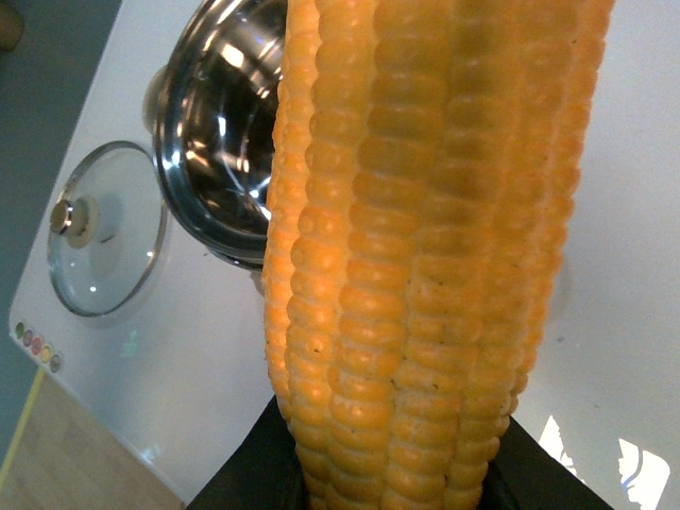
The surface at [193, 474] or the pot seen at [213, 129]: which one is farther away from the camera? surface at [193, 474]
How far does the camera sit from the surface at [176, 218] (mm)? Leave out the unit. 310
Can you measure the surface at [470, 432] to the pot seen at [213, 129] (mm)? Leave out the unit. 363
From where this photo was taken, how far away is the surface at [133, 274] (mm)? Leave out the unit. 522
What is the depth value of the corn seen at [426, 266] (mm)? Leave out the unit. 58
For the log: distance between the surface at [542, 285] and the corn seen at [426, 266] (mm)? Leave out the unit. 20
The surface at [512, 315] is how far from the camera (mm)? Leave out the unit. 61
